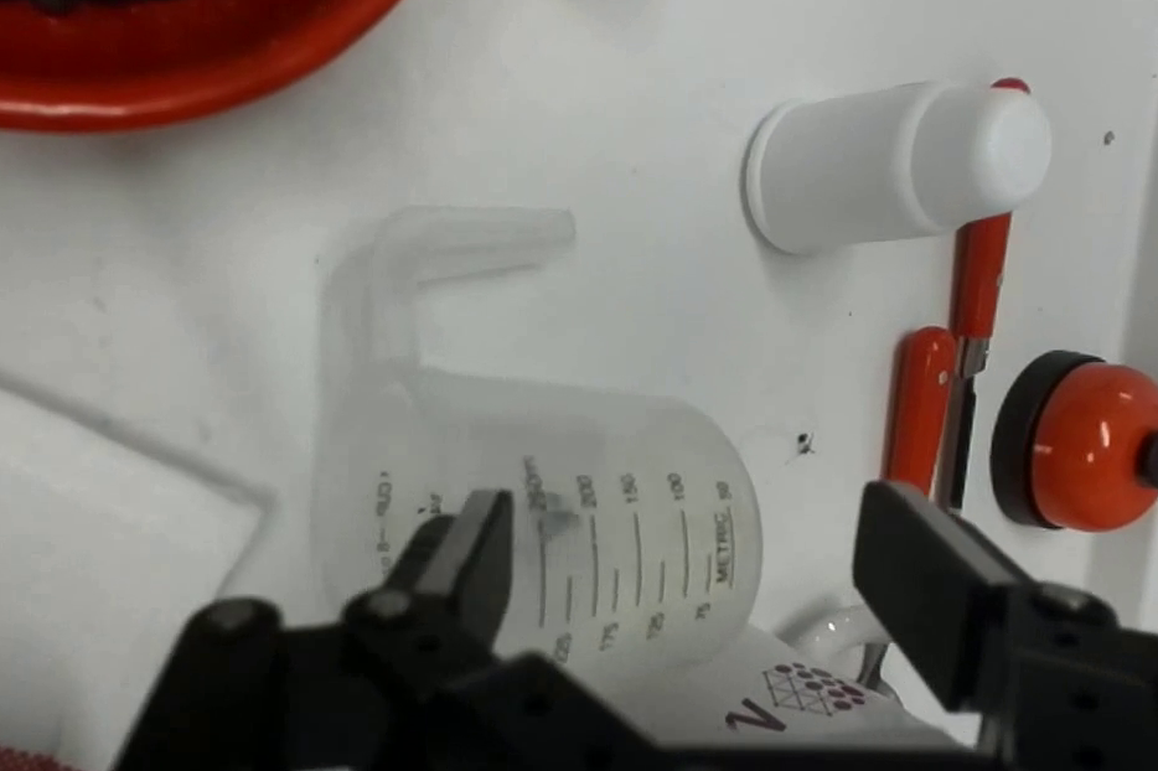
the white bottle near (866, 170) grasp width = 4.1 centimeters
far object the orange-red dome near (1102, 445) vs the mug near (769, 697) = the orange-red dome
